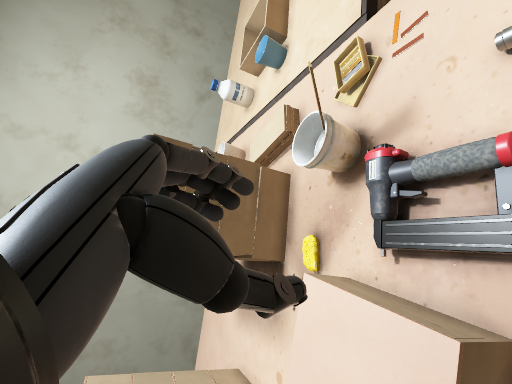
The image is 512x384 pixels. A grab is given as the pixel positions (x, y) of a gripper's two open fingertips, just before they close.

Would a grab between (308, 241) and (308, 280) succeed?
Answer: No

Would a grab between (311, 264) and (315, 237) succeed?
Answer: No

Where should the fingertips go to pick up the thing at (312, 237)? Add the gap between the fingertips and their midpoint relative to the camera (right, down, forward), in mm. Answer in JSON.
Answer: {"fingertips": [[313, 234], [313, 274]], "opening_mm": 90, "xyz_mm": [131, 140, 616]}

